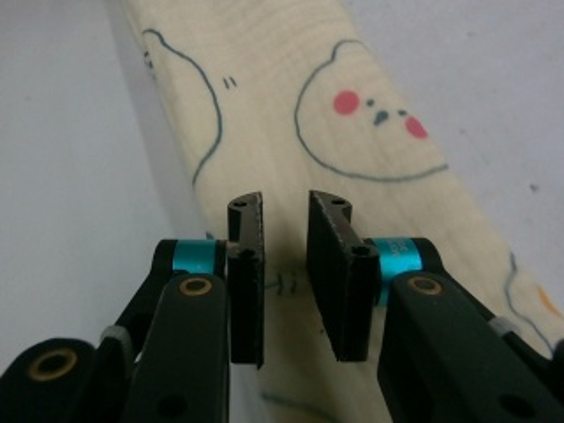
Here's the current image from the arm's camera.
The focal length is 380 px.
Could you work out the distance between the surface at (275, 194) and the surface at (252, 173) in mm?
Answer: 12 mm.
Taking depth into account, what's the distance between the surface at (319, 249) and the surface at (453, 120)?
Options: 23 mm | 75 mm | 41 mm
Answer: 75 mm
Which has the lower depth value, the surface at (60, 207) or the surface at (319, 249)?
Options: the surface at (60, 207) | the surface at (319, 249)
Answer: the surface at (319, 249)
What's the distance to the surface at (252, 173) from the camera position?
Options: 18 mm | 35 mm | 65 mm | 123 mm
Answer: 123 mm
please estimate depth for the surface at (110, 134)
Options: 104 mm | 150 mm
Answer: 150 mm
